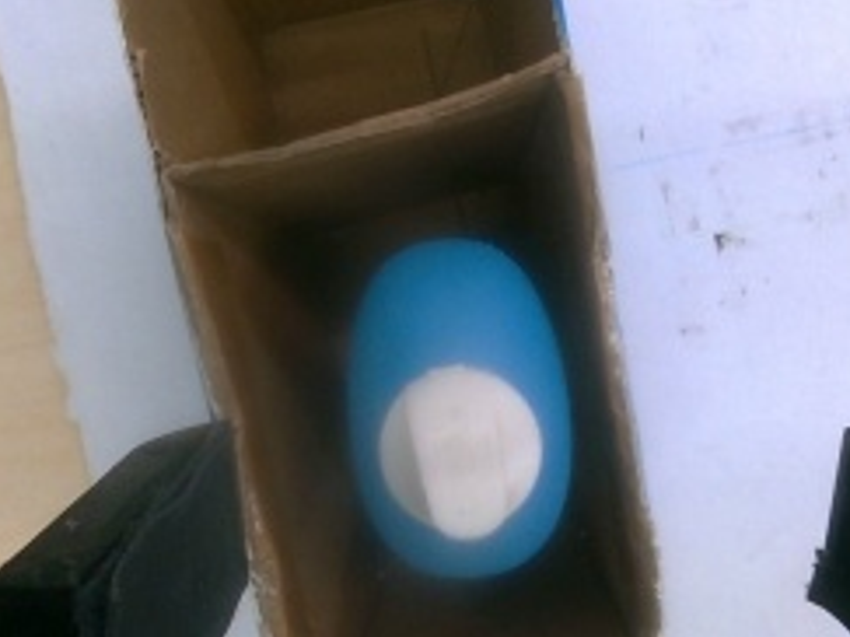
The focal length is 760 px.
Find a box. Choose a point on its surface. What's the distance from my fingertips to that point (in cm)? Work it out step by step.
Where the fingertips would meet: pixel (520, 464), depth ≈ 11.4 cm
Box: pixel (316, 85), depth ≈ 33.2 cm
Ahead = object depth - fingertip depth = 33.2 - 11.4 = 21.8 cm
Right of the fingertips ≈ -7.0 cm
Down from the fingertips ≈ -15.1 cm
Straight-line distance = sqrt(ahead^2 + right^2 + down^2) = sqrt(21.8^2 + (-7.0)^2 + (-15.1)^2) = 27.4 cm
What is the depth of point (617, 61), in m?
0.33
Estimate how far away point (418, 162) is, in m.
0.22
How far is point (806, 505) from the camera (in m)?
0.35
